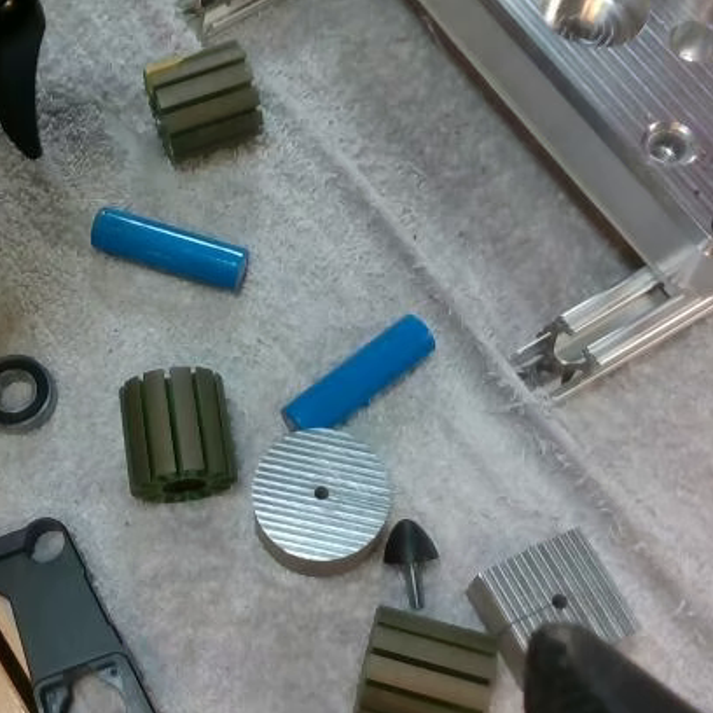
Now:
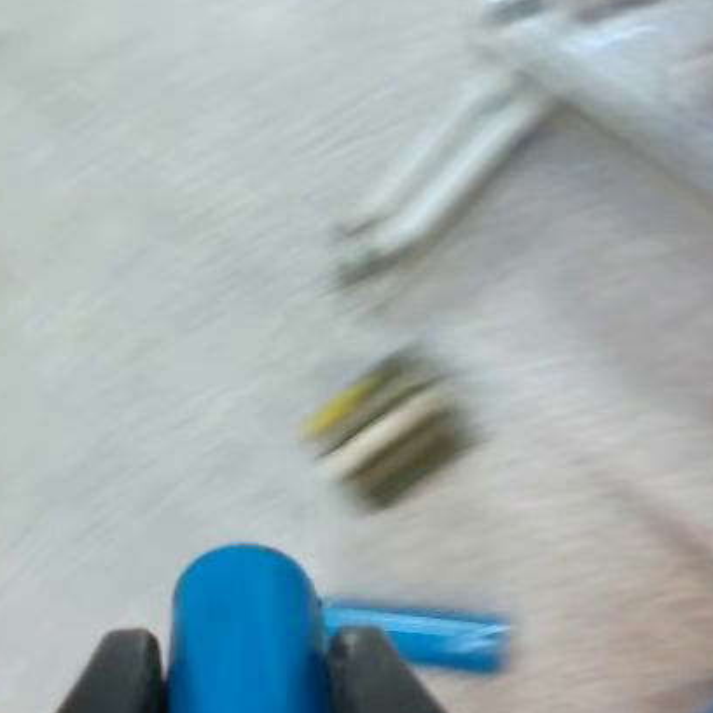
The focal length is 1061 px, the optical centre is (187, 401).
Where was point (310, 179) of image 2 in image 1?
out of view
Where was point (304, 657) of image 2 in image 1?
on the gripper
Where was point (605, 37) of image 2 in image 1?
out of view
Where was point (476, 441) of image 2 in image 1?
[262, 140]
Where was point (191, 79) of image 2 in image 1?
out of view
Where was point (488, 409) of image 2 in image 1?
[278, 122]
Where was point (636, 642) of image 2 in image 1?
[325, 294]
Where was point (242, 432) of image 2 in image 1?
[86, 87]
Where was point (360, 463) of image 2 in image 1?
[181, 102]
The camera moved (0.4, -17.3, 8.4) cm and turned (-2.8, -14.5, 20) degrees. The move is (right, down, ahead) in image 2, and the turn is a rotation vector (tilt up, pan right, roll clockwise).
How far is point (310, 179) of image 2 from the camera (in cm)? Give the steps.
In image 1: out of view, so can't triangulate
Depth by eye: about 40.4 cm
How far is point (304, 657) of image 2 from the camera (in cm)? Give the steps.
In image 1: it moves with the camera, so can't triangulate
Depth by eye: about 10.2 cm
